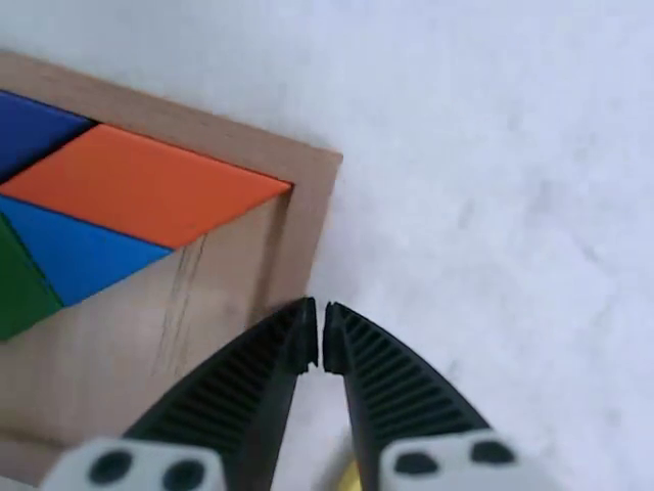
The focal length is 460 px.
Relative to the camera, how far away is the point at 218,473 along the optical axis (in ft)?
0.236

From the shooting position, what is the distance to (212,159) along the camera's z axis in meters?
0.114

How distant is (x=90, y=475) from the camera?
71 mm

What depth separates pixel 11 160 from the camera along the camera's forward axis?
11.5cm

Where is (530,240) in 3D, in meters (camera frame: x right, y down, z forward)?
(0.051, -0.001, 0.123)

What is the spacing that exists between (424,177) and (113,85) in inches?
3.13

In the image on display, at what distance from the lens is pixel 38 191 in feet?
0.384

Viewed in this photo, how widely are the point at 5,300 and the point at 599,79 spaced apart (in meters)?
0.164

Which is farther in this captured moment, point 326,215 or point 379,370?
point 326,215

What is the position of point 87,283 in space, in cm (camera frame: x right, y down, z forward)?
(-6.7, 1.0, 12.5)

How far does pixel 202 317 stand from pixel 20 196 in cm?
5.5

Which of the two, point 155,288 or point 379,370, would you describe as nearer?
point 379,370

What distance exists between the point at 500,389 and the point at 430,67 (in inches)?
3.56

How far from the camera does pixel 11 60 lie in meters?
0.110

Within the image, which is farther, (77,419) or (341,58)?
(77,419)

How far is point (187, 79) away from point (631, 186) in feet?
0.381

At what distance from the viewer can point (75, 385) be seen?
138 mm

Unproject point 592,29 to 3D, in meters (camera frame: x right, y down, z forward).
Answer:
(0.061, -0.052, 0.110)

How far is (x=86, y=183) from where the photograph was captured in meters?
0.116

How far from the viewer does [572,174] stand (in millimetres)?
118

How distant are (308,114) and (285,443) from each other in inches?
3.79
